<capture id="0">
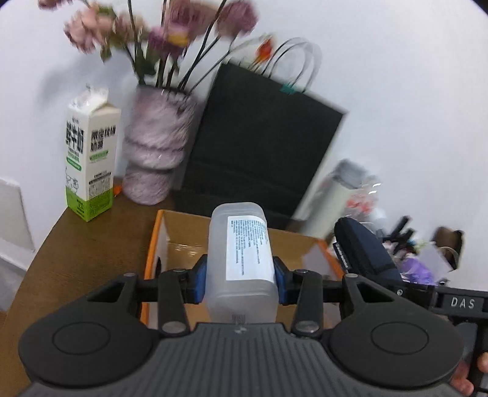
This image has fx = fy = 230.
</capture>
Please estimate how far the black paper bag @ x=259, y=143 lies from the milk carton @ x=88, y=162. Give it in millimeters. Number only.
302
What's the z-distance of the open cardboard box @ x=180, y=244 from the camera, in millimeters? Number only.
394
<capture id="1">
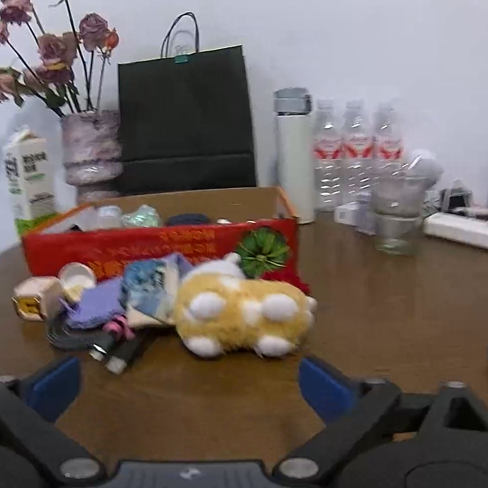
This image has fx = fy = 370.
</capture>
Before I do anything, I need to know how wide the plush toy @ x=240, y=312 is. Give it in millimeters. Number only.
64
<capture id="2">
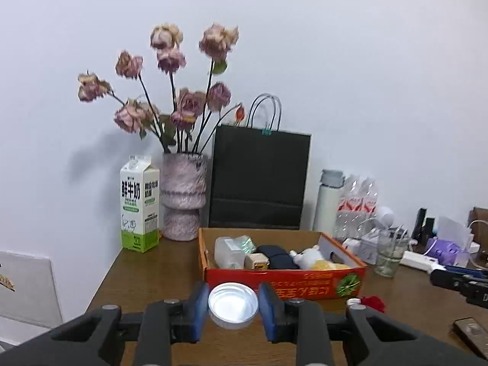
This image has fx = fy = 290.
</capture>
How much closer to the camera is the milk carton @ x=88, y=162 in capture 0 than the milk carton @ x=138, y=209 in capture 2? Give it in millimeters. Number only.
345
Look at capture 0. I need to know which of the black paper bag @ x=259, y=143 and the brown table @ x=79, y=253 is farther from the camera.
black paper bag
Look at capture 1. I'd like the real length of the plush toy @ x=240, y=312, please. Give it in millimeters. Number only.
100
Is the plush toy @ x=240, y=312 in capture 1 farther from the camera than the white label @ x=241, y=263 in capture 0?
Yes
